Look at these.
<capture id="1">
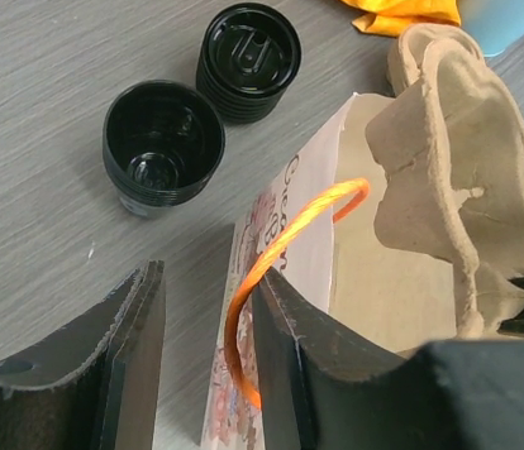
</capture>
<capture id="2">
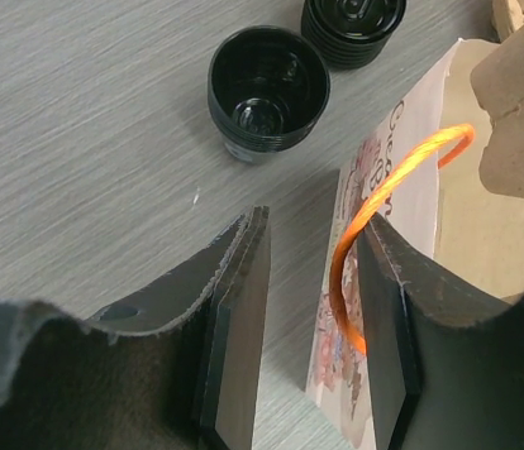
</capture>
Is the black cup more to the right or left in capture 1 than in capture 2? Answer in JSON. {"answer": "left"}
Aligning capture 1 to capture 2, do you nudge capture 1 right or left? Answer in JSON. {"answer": "right"}
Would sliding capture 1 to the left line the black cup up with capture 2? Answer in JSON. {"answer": "no"}
